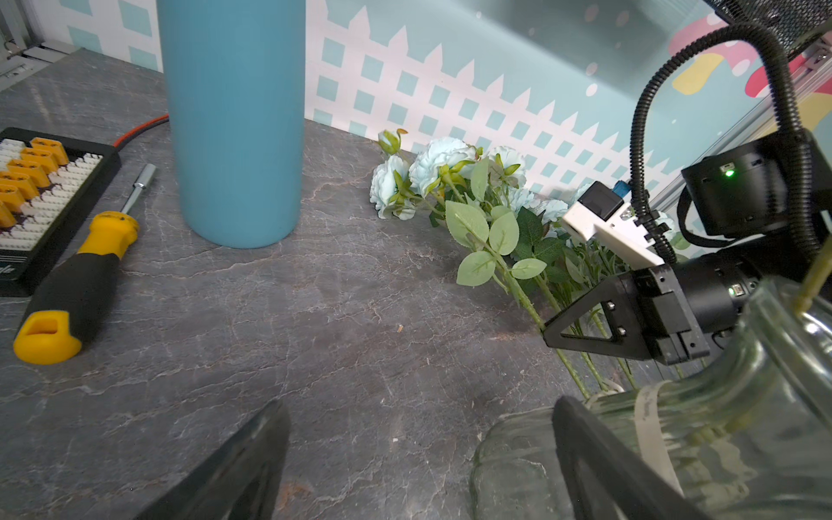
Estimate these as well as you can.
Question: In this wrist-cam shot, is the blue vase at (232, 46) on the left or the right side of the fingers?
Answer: Left.

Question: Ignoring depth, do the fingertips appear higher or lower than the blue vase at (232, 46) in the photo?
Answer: Lower.

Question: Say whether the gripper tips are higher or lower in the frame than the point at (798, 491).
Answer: Higher.

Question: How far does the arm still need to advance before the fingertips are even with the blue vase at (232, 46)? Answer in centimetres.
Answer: About 13.4 cm.

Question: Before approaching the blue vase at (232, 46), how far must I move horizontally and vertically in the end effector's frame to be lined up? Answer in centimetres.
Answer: 10.6 cm to the left, then 11.1 cm up.

